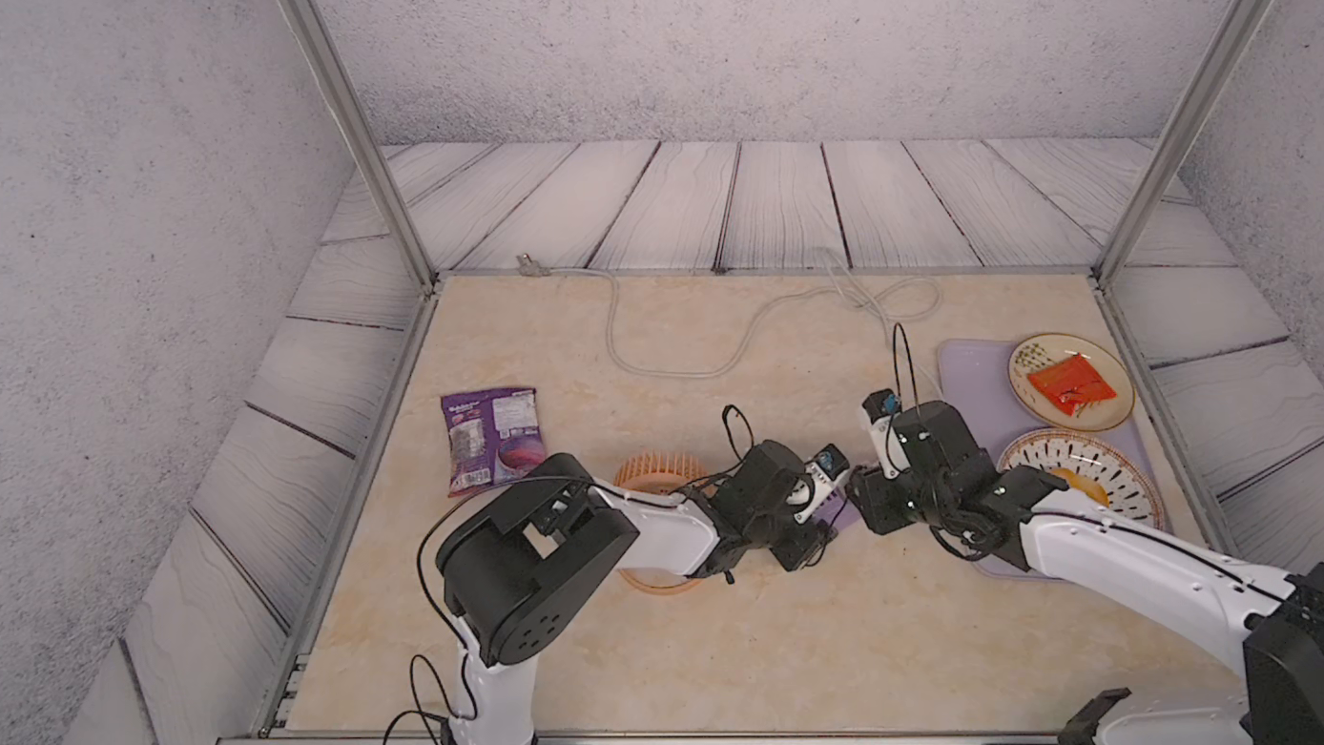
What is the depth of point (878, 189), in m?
1.14
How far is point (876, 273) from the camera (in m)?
1.26
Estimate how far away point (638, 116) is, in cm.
104.9
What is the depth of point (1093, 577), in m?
0.55
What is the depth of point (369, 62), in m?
0.98
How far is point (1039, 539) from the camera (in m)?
0.58
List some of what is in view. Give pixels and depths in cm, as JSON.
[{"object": "beige plate with red packet", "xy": [1069, 379], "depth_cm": 106.4}, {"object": "red snack packet", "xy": [1071, 382], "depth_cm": 105.2}]
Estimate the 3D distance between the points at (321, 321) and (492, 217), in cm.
32.0
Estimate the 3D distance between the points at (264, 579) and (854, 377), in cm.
81.1
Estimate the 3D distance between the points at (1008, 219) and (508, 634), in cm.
101.9
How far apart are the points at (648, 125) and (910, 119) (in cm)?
38.3
